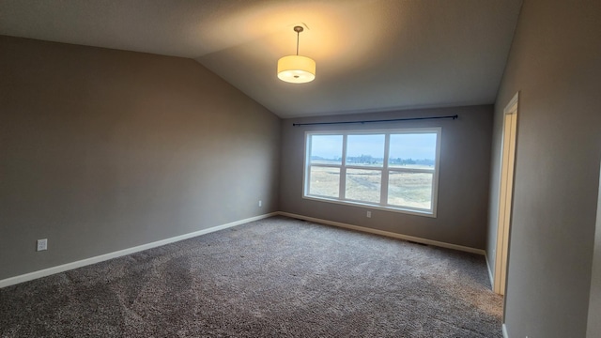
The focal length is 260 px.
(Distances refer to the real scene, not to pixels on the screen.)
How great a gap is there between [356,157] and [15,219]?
15.7 ft

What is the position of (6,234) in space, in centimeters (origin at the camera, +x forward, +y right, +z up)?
(258, -287, -64)

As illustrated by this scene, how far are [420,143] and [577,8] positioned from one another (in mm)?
3621

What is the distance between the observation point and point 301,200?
229 inches

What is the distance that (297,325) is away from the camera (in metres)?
2.15

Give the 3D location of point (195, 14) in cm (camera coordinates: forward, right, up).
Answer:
(242, -96, 141)

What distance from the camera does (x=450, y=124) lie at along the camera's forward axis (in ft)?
13.8

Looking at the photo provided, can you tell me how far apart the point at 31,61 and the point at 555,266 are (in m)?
4.34

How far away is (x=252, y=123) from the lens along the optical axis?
17.2 ft

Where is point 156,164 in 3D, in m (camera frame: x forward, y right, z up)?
(3.76, -2.05, 0.06)

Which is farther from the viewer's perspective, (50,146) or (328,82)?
(328,82)

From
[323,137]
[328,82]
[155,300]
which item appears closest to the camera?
[155,300]

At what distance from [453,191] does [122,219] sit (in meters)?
4.80

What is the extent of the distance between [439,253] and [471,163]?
4.71 feet

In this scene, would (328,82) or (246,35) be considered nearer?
(246,35)

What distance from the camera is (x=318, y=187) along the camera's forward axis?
18.8 feet

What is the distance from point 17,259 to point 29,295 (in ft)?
1.60

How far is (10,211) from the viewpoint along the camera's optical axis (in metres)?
2.59

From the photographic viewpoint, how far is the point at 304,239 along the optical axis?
4355 mm

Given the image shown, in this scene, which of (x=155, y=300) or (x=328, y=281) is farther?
(x=328, y=281)

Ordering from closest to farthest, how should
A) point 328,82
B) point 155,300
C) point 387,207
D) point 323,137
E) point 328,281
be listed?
point 155,300, point 328,281, point 328,82, point 387,207, point 323,137

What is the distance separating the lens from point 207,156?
4.43 metres

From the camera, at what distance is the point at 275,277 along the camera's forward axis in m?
2.99
